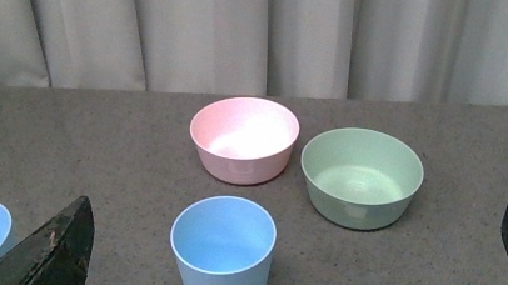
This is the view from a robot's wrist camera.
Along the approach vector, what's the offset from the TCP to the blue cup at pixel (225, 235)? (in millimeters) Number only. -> 225
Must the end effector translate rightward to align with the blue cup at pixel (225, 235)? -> No.
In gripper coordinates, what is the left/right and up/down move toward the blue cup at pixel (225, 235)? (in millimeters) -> 27 to the left, 236 down
